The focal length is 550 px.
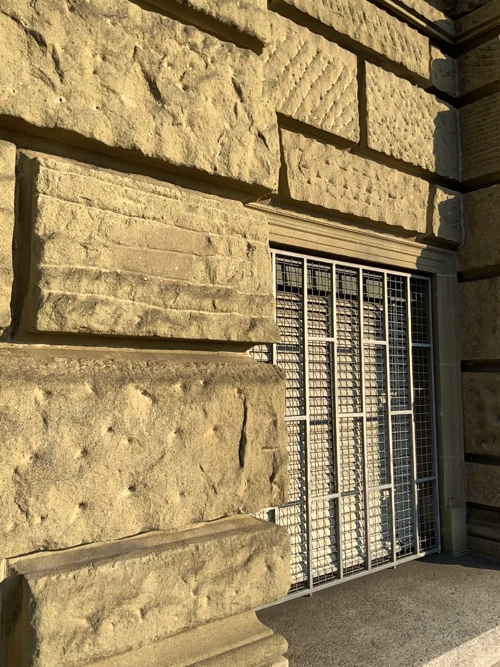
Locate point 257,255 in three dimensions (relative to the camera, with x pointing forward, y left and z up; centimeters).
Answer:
(179, -3, 23)

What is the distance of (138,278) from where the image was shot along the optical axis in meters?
1.49

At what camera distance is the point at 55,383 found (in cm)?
130

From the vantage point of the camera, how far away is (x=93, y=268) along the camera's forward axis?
1415mm

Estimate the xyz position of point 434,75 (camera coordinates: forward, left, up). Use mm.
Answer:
(3115, -1047, 1410)

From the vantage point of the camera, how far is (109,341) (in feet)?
4.94

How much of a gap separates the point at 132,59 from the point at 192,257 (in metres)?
0.56

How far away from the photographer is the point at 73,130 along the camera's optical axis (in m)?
1.40

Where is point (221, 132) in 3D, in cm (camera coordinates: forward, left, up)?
(171, 9, 60)

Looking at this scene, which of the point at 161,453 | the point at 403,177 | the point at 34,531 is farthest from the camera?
the point at 403,177

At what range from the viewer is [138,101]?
1.53m

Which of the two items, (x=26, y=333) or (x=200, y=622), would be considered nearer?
(x=26, y=333)

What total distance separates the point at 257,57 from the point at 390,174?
3.84 feet

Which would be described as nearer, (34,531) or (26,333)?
(34,531)

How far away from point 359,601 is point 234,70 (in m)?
2.08

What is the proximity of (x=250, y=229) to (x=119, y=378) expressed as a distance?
671 millimetres

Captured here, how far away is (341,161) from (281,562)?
5.80ft

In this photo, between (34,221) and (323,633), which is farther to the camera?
(323,633)

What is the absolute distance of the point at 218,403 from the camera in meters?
1.58

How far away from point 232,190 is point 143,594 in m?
1.37

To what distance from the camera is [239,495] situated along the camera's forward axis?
1582mm

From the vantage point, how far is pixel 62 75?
4.60 feet

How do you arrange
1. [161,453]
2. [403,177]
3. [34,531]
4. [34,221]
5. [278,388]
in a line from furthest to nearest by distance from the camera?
1. [403,177]
2. [278,388]
3. [161,453]
4. [34,221]
5. [34,531]
